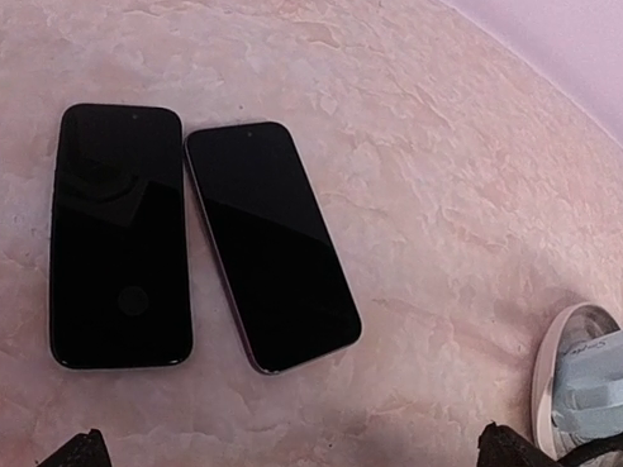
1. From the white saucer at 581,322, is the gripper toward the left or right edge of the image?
left
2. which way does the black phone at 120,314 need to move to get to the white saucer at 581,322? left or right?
right
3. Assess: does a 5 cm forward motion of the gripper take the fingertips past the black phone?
No
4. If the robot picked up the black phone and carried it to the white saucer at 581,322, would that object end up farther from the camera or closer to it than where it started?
farther
